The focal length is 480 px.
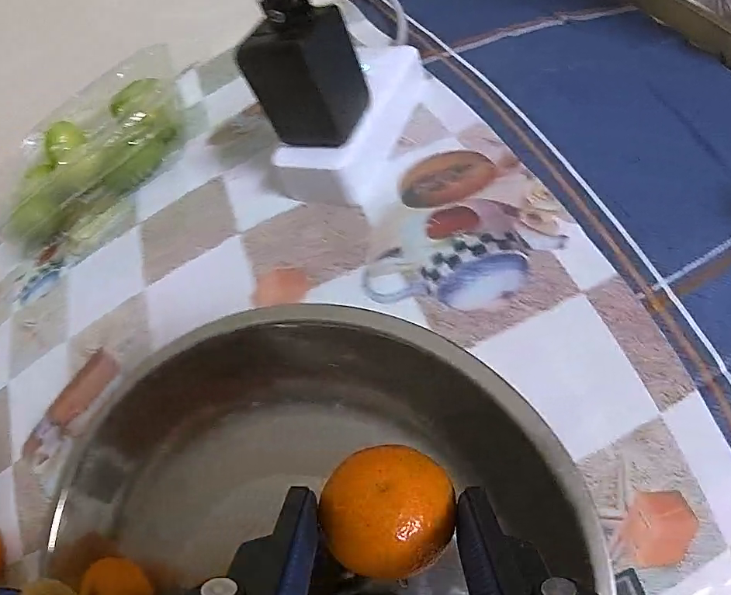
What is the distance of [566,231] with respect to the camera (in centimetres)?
20.4

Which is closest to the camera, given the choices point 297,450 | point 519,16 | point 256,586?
point 256,586

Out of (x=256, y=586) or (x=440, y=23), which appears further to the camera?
(x=440, y=23)

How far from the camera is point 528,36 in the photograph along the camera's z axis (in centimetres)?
29.7

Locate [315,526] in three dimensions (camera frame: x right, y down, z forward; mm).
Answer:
(-12, 54, 104)

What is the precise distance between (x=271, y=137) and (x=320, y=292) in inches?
5.22

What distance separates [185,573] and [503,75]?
12.85 inches

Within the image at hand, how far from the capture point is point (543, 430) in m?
0.133

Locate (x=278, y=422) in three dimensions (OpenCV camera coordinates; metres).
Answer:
(-0.037, 0.051, 0.190)

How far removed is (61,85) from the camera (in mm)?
356

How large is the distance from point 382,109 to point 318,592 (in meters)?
0.226

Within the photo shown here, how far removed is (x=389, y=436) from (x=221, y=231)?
156 mm

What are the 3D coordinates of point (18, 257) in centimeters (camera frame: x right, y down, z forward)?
(-30.0, -4.9, 33.3)

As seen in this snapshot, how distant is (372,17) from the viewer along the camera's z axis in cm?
35.6

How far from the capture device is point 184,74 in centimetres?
39.6

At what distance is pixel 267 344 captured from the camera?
18.5cm

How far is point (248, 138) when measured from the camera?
30.2cm

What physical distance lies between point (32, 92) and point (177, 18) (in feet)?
0.508

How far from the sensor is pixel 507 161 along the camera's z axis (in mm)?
235

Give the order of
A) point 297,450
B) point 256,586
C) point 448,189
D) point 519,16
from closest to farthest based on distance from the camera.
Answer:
point 256,586, point 297,450, point 448,189, point 519,16

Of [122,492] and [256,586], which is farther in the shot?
[122,492]

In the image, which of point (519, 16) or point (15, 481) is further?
point (519, 16)

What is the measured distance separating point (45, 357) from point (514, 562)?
29.7 centimetres
